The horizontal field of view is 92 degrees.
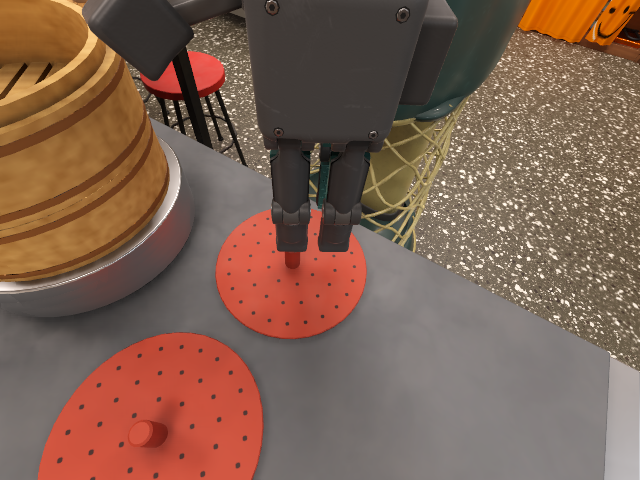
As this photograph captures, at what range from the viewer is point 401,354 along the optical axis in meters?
0.253

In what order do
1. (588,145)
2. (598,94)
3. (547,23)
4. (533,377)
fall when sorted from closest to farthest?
(533,377)
(588,145)
(598,94)
(547,23)

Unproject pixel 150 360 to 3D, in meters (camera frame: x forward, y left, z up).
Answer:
(0.234, 0.128, -0.091)

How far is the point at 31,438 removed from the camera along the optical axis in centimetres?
20.5

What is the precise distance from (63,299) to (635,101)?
3237mm

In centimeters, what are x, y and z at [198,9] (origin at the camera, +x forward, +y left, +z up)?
(10.6, 4.1, 7.8)

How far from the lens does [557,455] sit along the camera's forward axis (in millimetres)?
221

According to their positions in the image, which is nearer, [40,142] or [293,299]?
[40,142]

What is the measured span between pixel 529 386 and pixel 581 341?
7.2 cm

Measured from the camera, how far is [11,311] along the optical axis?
0.789ft

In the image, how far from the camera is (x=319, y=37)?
9.5cm

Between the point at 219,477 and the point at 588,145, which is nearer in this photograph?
the point at 219,477

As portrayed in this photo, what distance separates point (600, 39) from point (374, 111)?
3.637m

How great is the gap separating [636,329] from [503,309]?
140.7 centimetres

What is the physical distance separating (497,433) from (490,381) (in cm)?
3.5

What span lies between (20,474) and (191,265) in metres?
0.168

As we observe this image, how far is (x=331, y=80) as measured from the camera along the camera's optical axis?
0.107 metres

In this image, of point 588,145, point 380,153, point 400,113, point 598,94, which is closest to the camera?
point 400,113

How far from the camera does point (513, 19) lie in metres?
0.557

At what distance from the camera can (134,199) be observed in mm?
226

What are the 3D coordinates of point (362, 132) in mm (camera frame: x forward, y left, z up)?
(125, -17, 43)

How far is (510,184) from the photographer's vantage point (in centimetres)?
159.7

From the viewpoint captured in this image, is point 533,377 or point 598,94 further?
point 598,94
